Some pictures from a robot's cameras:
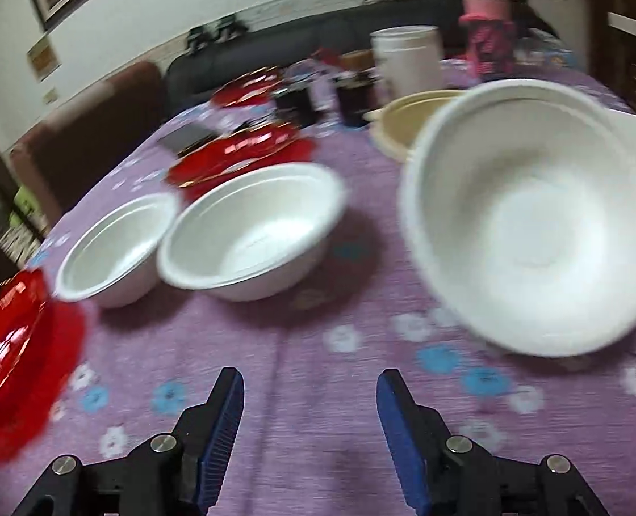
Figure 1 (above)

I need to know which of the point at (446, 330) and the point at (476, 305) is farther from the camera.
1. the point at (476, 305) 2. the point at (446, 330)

2.

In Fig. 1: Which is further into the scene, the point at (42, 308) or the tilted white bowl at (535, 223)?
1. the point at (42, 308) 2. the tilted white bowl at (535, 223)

1.

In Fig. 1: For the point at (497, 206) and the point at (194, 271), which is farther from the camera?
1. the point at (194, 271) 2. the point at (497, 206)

1.

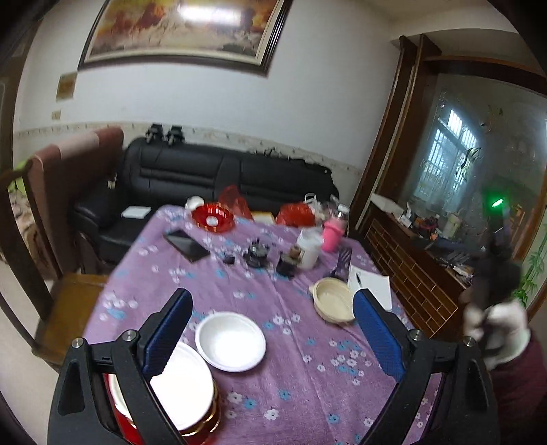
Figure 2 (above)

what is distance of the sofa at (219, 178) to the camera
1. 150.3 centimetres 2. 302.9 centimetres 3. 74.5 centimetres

1.

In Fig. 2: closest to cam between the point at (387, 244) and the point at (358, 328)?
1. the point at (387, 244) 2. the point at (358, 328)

2.

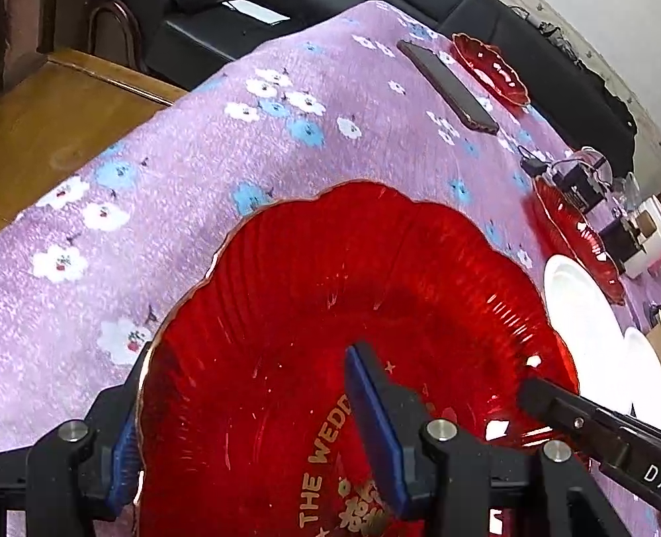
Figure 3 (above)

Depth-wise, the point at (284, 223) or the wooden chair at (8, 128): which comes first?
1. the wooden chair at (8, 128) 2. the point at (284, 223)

2.

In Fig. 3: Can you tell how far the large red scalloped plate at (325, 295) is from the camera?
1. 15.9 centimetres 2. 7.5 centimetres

1.

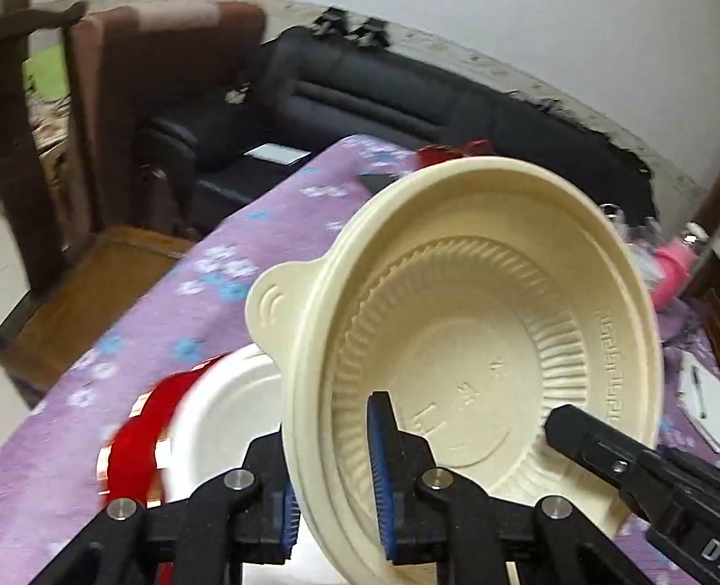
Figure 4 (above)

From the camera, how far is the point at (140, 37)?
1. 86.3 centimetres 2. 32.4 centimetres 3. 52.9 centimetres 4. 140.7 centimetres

1.

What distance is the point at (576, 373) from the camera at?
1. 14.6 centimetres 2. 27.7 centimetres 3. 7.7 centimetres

1.

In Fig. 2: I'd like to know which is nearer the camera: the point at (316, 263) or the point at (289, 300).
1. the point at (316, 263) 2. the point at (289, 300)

2.

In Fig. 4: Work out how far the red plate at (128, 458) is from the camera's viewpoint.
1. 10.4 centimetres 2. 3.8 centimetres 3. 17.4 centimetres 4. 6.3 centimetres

3.

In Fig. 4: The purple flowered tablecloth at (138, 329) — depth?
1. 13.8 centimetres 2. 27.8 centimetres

2.

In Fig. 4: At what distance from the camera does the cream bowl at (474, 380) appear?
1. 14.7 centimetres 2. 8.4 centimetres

1.

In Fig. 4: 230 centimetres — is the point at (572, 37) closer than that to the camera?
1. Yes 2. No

1.

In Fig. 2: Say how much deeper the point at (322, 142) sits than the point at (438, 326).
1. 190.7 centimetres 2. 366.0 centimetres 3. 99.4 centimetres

3.

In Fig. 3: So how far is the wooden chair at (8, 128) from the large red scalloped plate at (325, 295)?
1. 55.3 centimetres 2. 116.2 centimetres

1.

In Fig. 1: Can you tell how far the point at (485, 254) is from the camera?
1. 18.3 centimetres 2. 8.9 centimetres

1.

